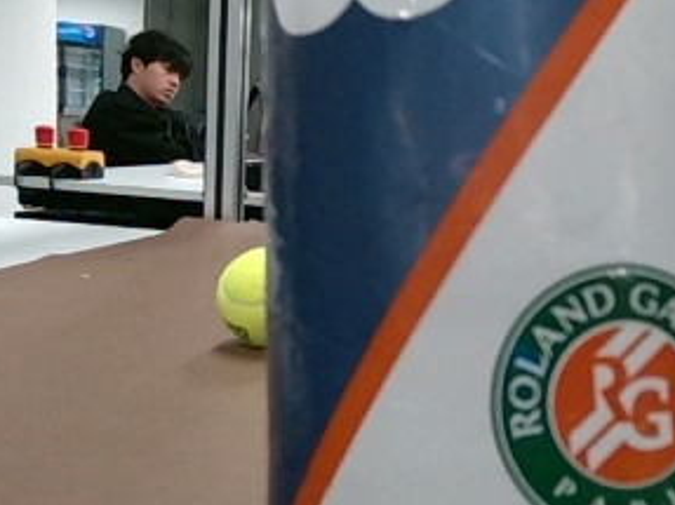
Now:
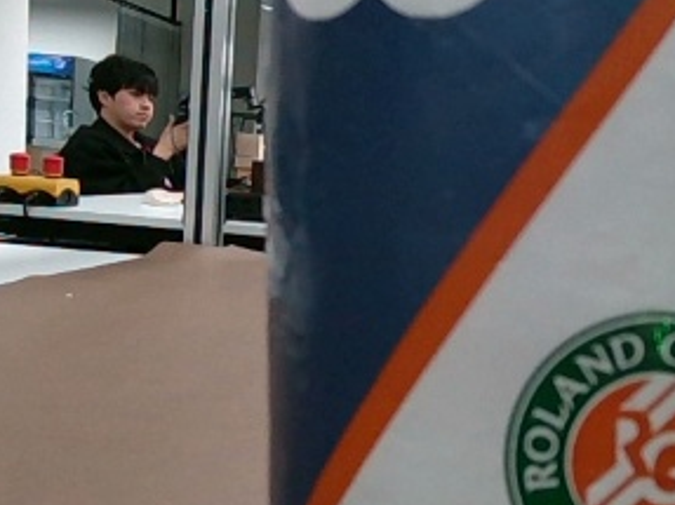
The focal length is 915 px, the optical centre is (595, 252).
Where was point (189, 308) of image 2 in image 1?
[205, 288]
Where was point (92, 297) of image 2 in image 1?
[109, 277]
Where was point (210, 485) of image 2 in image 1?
[213, 487]
